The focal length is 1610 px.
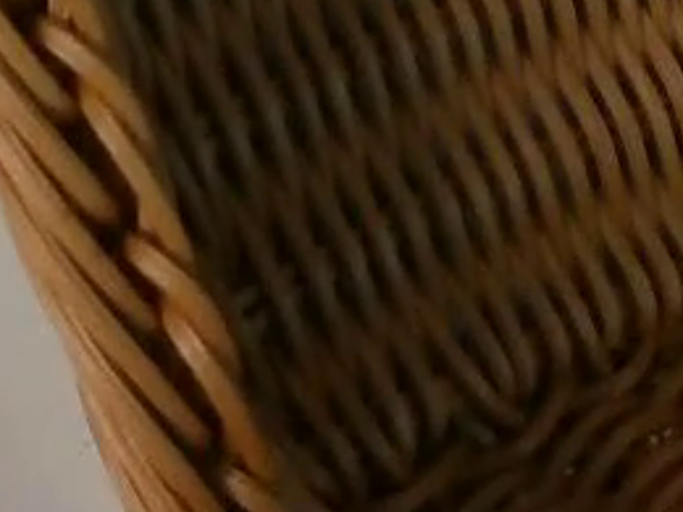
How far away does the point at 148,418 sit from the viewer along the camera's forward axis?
16.2 centimetres

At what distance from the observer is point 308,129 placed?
23.5cm

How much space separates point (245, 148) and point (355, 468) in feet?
0.16

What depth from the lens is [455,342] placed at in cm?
24.2

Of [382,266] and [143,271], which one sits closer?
[143,271]

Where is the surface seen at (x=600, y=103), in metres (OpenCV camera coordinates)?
(0.040, -0.024, 0.255)

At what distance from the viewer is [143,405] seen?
16.2 centimetres

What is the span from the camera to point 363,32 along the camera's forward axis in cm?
23.9

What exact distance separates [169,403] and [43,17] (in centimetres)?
4.1

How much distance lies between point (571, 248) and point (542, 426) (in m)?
0.03

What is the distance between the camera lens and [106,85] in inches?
6.31

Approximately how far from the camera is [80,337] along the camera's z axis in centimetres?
16.1

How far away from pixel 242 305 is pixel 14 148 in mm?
75

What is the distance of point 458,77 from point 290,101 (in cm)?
2.8

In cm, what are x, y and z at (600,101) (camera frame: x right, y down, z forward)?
(4.0, -2.4, 25.4)

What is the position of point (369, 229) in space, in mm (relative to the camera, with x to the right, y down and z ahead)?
(4, -4, 237)

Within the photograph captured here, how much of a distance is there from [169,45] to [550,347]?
0.242 feet

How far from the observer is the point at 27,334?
0.22 m

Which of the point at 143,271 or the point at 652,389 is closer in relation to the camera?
the point at 143,271

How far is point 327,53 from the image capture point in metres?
0.24

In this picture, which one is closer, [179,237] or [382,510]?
[179,237]
